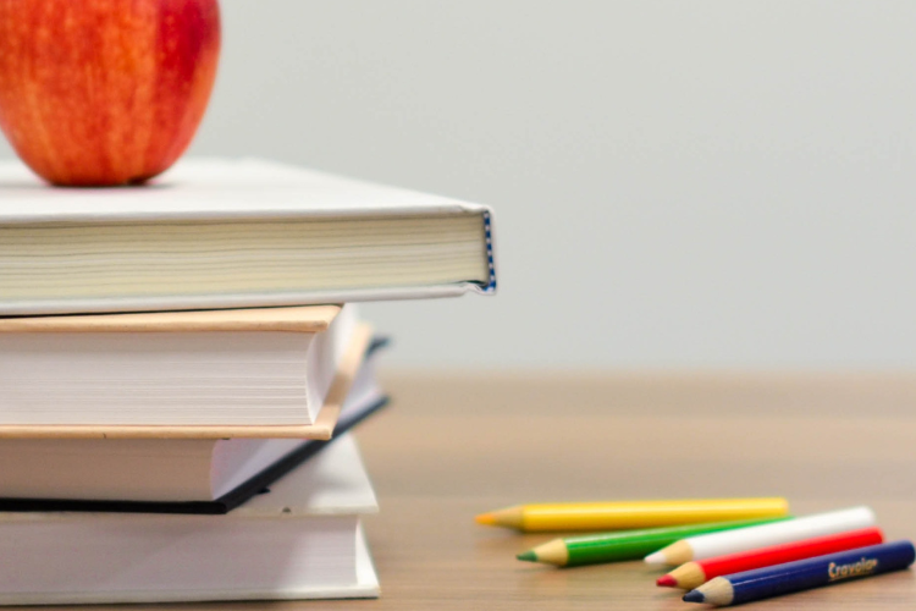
camera range to the red pencil at (766,557) ... 45 cm.
distance from camera to the colored pencil at (633,513) ... 49 cm.
distance from the red pencil at (766,557) to the green pencil at (623,544) ... 4 cm.
